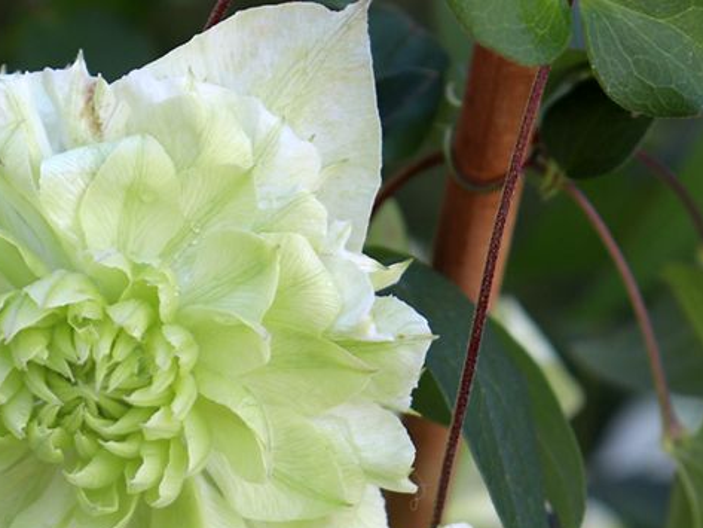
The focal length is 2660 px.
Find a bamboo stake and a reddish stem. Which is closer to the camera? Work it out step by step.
Bamboo stake: pixel (468, 238), depth ≈ 47.6 cm
Reddish stem: pixel (488, 293), depth ≈ 42.2 cm
Comparison: 42.2 < 47.6
Answer: reddish stem
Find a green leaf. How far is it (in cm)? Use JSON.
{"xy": [494, 439], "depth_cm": 44.3}
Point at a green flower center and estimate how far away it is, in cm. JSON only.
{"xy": [75, 390], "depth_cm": 41.2}
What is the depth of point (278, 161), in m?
0.406
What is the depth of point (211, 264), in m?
0.409
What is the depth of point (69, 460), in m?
0.418
